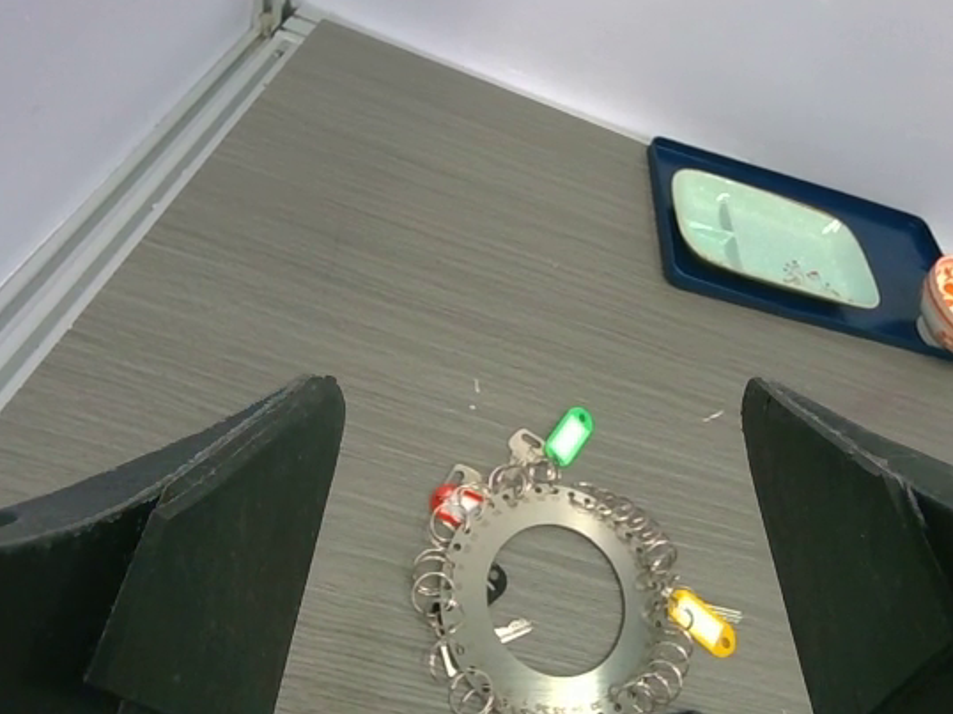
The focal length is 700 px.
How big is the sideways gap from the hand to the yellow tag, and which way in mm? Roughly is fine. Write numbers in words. right: eighty-five millimetres
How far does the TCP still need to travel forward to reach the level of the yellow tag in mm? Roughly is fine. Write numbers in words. forty-three millimetres
